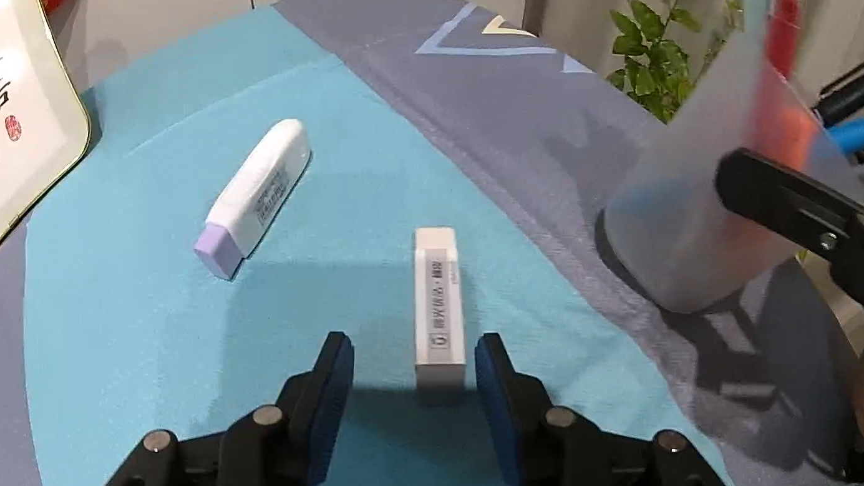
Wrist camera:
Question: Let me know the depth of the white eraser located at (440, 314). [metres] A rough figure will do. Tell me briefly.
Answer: The white eraser located at (440, 314) appears at a camera distance of 0.12 metres.

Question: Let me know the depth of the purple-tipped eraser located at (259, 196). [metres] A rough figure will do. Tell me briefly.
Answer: The purple-tipped eraser located at (259, 196) appears at a camera distance of 0.14 metres.

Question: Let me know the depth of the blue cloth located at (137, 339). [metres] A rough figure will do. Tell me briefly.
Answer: The blue cloth located at (137, 339) appears at a camera distance of 0.12 metres.

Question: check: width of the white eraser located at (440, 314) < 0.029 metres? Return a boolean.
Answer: true

